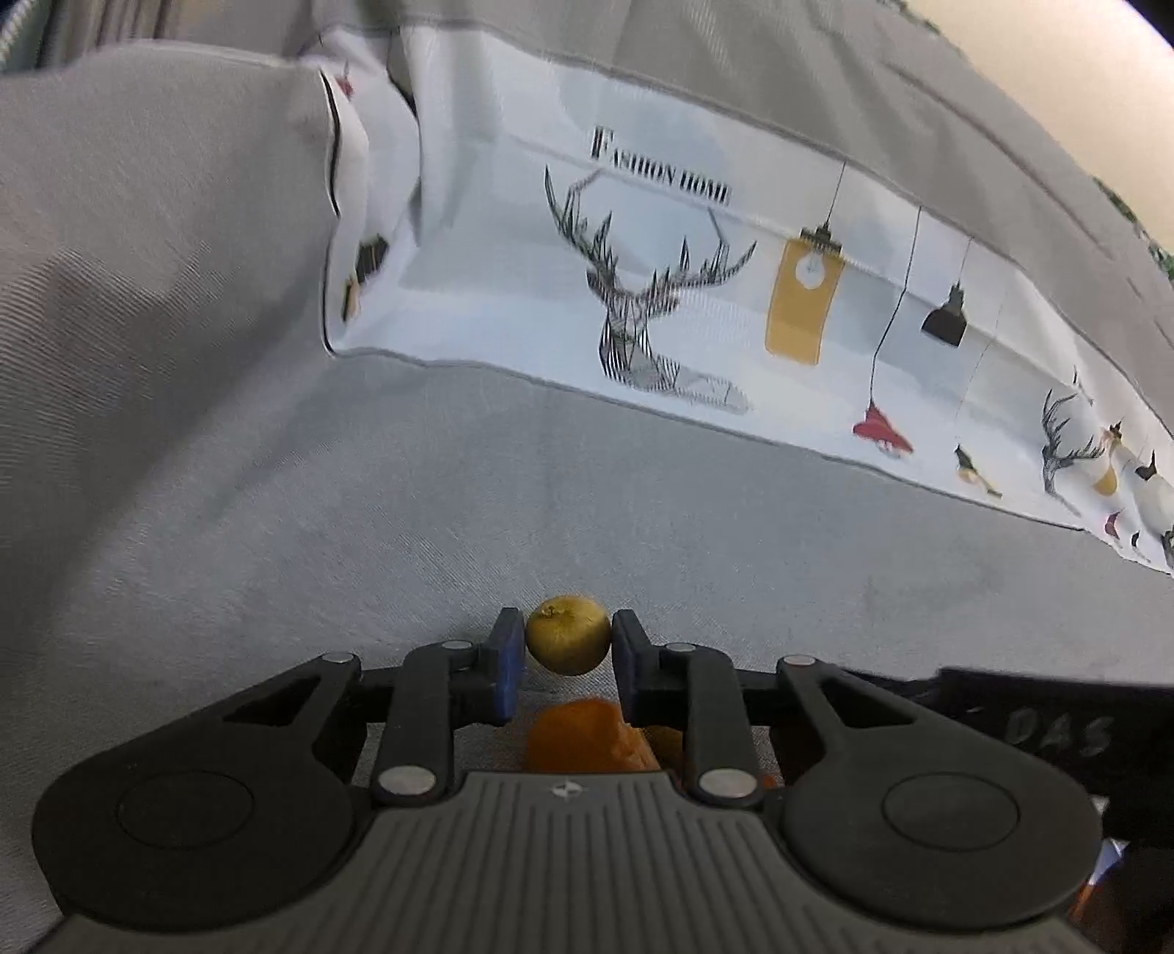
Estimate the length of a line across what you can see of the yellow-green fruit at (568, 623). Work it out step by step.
Actual size ≈ 2.2 cm
Opposite edges: (568, 594), (568, 676)
Size in pixels = 676 − 594 = 82 px
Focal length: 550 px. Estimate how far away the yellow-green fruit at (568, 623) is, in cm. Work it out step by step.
Distance = focal length × actual size / size in pixels = 550 × 2.2 / 82 = 14.8 cm
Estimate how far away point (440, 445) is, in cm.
26.0
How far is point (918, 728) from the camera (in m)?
0.064
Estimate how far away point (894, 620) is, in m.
0.265
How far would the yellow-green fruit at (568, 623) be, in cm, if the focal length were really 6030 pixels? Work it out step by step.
Distance = focal length × actual size / size in pixels = 6030 × 2.2 / 82 = 161.8 cm
